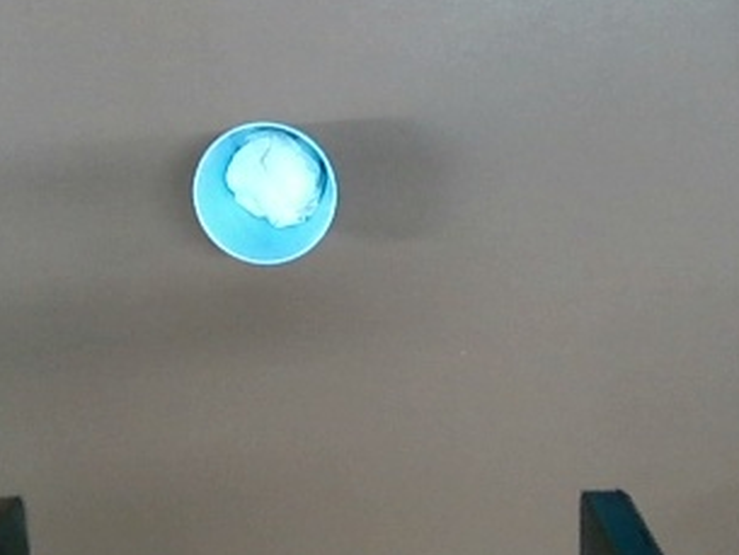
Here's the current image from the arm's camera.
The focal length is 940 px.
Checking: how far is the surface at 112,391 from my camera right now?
approximately 61.9 cm
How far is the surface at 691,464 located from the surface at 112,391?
approximately 37.5 cm
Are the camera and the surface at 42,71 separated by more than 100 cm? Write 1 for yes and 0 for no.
0
